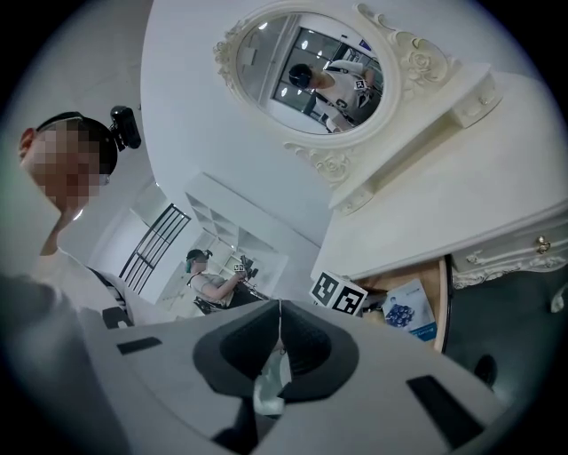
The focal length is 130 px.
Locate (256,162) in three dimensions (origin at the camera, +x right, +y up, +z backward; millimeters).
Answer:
(-157, 437, -774)

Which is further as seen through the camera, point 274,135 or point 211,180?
point 211,180

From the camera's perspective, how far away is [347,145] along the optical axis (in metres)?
0.432

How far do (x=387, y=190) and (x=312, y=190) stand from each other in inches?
17.42

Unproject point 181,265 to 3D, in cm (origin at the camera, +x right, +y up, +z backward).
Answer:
(-232.2, -75.7, -263.8)

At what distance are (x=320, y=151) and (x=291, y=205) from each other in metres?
0.495

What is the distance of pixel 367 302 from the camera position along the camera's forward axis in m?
0.362

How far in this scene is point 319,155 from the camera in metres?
0.526

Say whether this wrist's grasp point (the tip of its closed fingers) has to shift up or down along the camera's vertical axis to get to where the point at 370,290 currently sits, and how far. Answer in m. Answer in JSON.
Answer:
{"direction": "down", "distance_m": 0.145}

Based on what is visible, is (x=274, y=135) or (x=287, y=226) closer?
(x=274, y=135)

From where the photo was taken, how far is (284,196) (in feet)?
3.041

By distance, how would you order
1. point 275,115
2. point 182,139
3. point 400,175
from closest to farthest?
point 400,175
point 275,115
point 182,139

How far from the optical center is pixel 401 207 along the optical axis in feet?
0.965

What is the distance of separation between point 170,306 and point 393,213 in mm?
4957

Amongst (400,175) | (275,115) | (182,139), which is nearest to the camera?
(400,175)

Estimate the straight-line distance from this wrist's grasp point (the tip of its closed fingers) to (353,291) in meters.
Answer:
0.182

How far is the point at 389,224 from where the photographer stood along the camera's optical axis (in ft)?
1.034

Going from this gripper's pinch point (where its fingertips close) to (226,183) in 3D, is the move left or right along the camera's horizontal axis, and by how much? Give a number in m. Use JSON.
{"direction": "left", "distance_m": 0.489}

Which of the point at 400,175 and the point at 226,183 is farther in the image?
the point at 226,183

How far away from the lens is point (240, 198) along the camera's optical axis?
1166mm

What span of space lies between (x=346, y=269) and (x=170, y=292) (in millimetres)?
4212

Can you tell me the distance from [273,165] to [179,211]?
137.40 inches

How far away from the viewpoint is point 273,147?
638 millimetres

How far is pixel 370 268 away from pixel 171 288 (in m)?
4.084

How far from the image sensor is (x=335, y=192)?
0.608 meters

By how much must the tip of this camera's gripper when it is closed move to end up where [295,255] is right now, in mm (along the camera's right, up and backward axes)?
(119, -147, -1044)

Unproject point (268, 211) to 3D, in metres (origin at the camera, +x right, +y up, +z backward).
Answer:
(-0.122, 0.181, -1.179)
